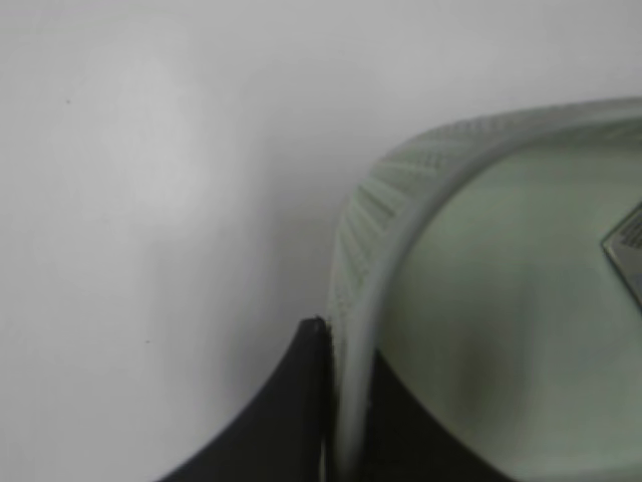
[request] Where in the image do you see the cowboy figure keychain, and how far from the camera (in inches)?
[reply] Not in frame
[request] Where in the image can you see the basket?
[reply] 441,201
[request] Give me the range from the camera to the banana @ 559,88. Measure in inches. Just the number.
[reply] Not in frame
